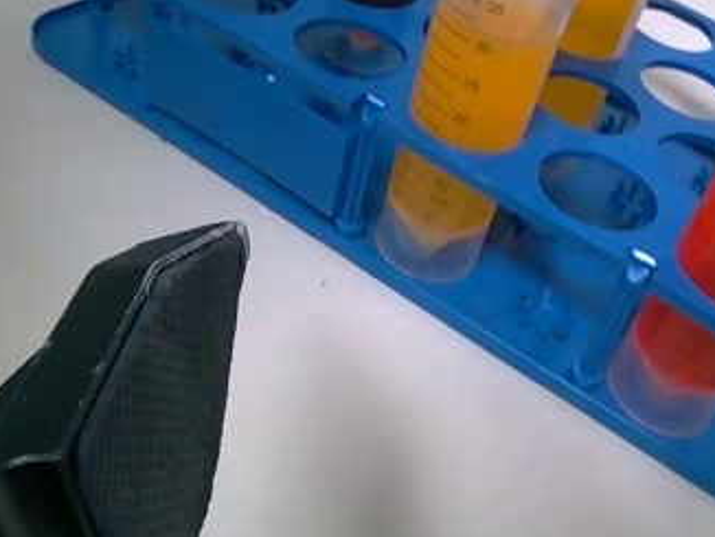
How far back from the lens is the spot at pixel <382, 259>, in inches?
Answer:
8.6 inches
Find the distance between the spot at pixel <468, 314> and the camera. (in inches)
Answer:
8.3 inches
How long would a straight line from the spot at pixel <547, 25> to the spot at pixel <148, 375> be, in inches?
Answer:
5.1 inches
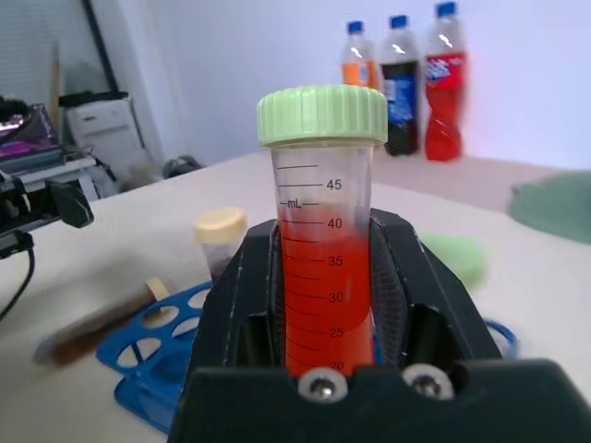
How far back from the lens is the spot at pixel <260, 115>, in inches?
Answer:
3.5 inches
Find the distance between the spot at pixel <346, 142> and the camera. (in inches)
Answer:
3.2 inches
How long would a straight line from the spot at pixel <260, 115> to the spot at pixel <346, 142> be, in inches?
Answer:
0.9 inches
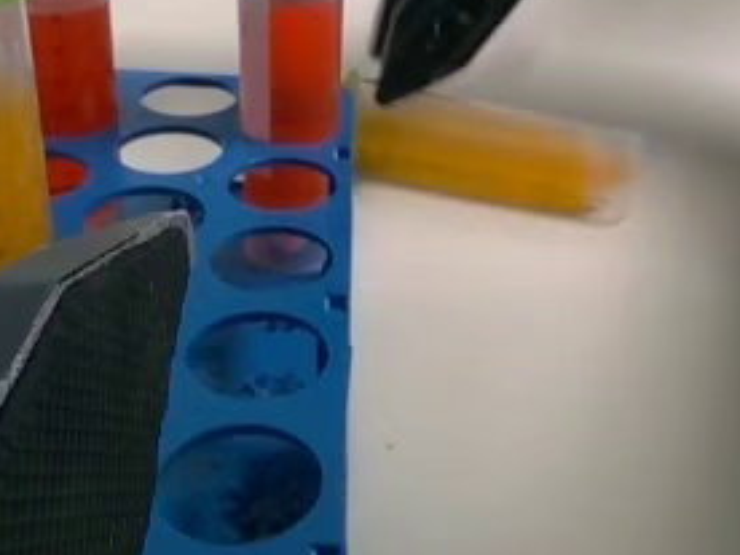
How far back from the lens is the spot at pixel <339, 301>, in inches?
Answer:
9.3 inches
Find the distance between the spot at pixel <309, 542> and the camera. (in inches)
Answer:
6.9 inches
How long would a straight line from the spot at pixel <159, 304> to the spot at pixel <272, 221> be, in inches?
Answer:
6.6 inches
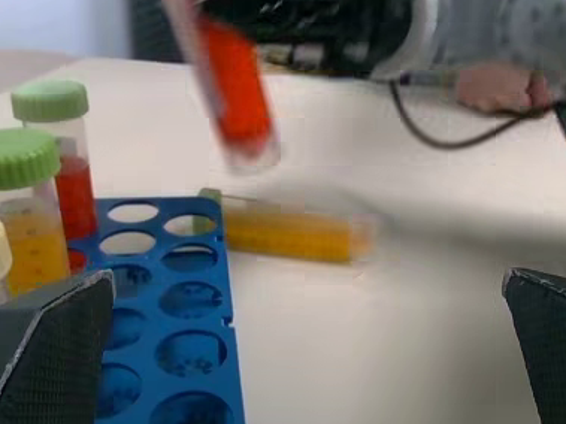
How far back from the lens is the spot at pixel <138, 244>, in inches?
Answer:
12.0 inches
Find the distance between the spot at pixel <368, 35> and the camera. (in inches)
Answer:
12.8 inches
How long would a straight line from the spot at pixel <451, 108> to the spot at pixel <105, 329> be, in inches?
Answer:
24.7 inches
